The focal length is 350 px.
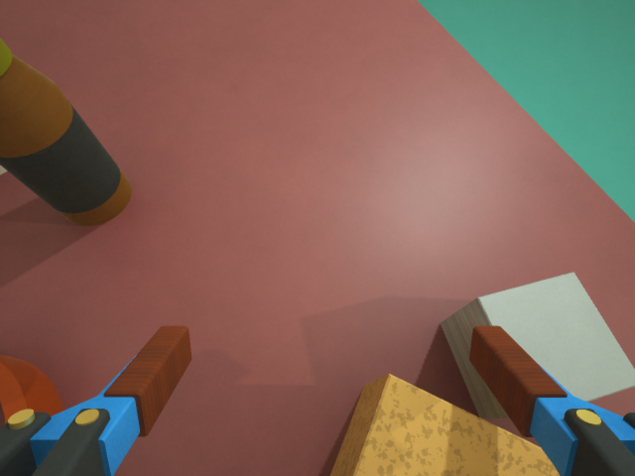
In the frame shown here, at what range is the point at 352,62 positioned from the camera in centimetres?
28.3

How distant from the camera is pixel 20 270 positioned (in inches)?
7.76

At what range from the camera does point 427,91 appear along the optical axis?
0.271m

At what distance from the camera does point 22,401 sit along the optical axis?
147mm

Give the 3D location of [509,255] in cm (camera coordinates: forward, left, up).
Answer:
(21.0, -11.5, -1.0)

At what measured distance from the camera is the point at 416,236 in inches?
8.43

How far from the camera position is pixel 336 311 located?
7.55 inches

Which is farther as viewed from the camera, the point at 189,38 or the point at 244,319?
the point at 189,38

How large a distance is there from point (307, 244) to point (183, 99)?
150 mm

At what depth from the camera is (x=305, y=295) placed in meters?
0.195

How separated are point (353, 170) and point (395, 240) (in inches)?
2.25

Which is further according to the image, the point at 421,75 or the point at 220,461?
the point at 421,75

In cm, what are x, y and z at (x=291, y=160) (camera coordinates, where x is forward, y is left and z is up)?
(23.7, 1.8, 5.3)

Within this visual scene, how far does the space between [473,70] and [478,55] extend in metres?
1.188

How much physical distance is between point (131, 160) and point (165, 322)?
0.116m

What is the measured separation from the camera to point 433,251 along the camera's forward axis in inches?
8.26
